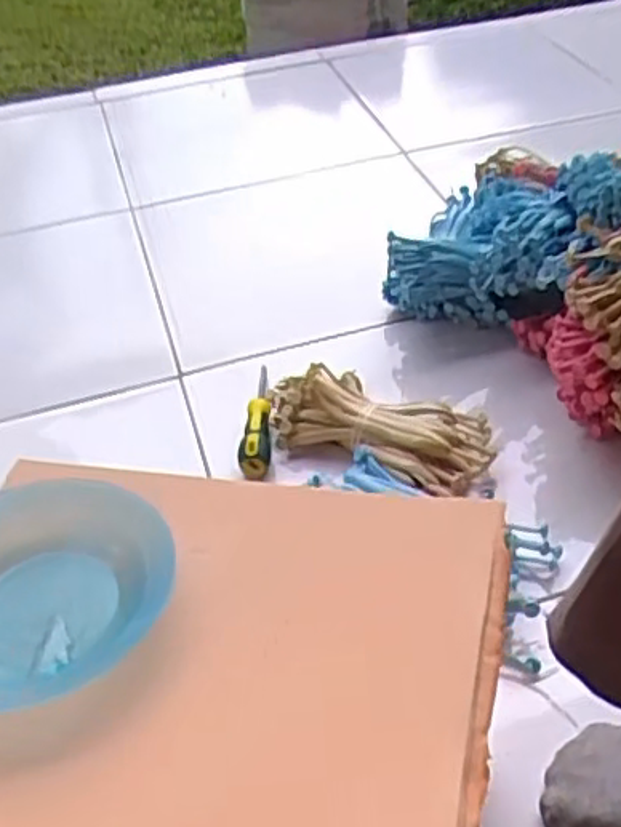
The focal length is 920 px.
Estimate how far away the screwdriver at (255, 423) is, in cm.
88.5
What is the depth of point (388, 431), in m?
0.840
